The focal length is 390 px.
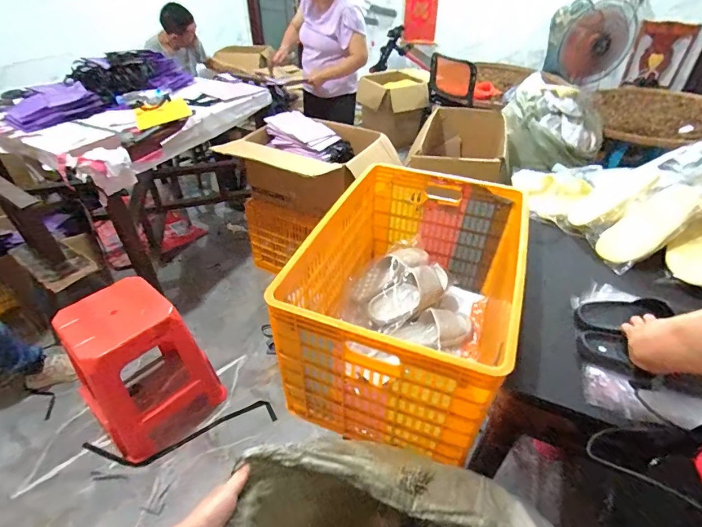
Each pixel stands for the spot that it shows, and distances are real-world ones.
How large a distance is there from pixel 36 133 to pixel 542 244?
5.572ft

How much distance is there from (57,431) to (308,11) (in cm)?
207.4

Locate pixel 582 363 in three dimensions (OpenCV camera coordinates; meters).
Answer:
(0.440, 0.189, 0.742)

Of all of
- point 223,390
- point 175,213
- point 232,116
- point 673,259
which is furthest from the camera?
point 175,213

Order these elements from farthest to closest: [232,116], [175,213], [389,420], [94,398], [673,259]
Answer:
[175,213] > [232,116] > [94,398] > [673,259] > [389,420]

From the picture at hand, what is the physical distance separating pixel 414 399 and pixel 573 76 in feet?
7.860

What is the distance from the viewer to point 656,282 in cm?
91.7

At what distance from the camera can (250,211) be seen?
1.869 meters

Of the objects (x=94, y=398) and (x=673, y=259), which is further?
(x=94, y=398)

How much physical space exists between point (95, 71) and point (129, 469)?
161.1 cm

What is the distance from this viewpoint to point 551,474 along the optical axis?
1.288m

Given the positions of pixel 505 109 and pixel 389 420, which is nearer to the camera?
pixel 389 420

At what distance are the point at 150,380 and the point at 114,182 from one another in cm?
75.0

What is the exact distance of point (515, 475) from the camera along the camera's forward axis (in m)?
1.339

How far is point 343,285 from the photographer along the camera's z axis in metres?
1.133

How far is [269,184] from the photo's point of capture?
176.0 centimetres

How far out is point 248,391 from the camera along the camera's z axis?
1465 millimetres

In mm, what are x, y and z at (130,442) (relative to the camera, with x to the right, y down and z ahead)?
(-712, 579, 1259)

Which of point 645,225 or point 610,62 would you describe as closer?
point 645,225

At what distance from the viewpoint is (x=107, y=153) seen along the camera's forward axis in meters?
1.250

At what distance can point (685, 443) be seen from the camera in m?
0.616

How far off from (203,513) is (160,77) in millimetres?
1728

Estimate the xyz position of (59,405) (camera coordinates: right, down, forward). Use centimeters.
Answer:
(-103.9, 50.7, 138.8)
